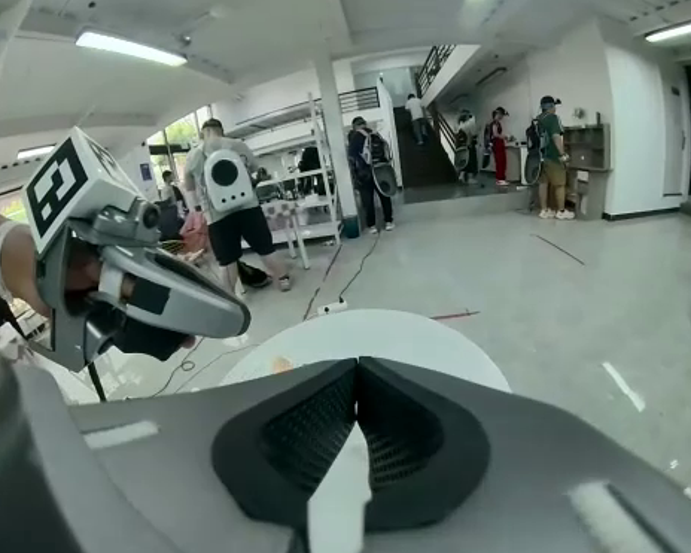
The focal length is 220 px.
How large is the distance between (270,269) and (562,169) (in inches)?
138.00

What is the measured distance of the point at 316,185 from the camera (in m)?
3.505

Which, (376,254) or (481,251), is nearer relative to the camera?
(481,251)

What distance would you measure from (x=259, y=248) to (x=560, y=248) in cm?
278.5

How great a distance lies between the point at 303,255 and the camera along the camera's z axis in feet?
7.908

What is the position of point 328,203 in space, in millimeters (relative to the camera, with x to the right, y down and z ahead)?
(-227, -929, 2778)

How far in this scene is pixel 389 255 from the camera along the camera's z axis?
2.332 metres

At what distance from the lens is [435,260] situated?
2.017 metres

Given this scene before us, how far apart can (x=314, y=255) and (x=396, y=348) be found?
8.012 feet

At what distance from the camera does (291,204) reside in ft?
6.986

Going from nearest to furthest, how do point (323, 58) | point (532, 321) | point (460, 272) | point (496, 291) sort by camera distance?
1. point (532, 321)
2. point (496, 291)
3. point (460, 272)
4. point (323, 58)

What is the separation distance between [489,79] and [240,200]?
521.2 centimetres

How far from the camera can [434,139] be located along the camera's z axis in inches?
166.69

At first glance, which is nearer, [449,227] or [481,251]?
[481,251]

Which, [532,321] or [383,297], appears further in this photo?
[383,297]

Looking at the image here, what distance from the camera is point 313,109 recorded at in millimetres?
2229

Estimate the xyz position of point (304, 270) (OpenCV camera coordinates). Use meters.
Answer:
(-0.444, -0.061, 2.426)

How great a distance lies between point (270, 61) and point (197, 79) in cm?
111.2

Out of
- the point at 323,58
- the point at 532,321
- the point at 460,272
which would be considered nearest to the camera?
the point at 532,321

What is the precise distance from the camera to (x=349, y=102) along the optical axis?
19.771 ft

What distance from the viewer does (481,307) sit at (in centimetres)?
132.5

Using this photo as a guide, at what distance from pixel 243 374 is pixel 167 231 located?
11.620 ft

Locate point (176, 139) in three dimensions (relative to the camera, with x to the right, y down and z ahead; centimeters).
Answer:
(-553.2, -420.4, 554.6)
